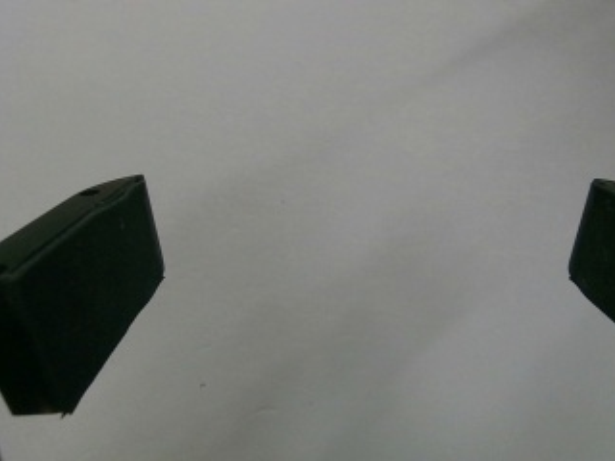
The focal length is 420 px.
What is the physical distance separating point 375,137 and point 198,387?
0.142 meters

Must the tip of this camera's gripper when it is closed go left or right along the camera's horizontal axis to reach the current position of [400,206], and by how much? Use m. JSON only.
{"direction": "right", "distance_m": 0.030}

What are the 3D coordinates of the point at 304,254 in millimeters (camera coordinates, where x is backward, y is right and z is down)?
(-182, -1, 10)

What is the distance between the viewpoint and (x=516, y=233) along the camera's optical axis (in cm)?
18.4

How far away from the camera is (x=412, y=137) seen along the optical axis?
21.4 cm

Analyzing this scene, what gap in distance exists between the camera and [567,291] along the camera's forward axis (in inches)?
6.66

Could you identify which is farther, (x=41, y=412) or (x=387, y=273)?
(x=387, y=273)

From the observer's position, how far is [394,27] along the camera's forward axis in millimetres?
258

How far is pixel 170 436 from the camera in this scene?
5.84 inches

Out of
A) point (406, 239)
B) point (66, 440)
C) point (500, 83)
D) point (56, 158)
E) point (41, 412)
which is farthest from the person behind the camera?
point (500, 83)

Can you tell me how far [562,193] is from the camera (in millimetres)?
194

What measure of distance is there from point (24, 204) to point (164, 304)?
85 millimetres

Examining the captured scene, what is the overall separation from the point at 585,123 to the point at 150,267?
233 mm

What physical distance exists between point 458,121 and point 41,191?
20.8 centimetres

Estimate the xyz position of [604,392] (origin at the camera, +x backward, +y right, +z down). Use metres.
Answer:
(-0.149, 0.113, 0.062)

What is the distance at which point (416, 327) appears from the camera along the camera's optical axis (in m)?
0.164

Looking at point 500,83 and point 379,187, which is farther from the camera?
point 500,83

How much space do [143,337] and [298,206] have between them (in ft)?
0.275

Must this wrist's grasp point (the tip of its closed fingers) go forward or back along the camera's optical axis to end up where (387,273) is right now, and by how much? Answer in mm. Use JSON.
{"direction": "forward", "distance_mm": 69}

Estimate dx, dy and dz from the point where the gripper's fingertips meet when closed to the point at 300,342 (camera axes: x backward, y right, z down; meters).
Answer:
(-0.056, -0.016, 0.048)

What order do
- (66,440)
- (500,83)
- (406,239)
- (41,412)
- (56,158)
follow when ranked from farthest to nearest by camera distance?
(500,83)
(56,158)
(406,239)
(66,440)
(41,412)

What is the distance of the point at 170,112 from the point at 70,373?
0.182 metres

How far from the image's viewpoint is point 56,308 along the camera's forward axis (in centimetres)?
6.6

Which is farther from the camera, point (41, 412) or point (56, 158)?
point (56, 158)

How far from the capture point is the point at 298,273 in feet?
0.582

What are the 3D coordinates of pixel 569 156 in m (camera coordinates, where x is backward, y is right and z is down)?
(-0.205, 0.136, -0.039)

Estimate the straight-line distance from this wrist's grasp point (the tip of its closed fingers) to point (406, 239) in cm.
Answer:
8.4
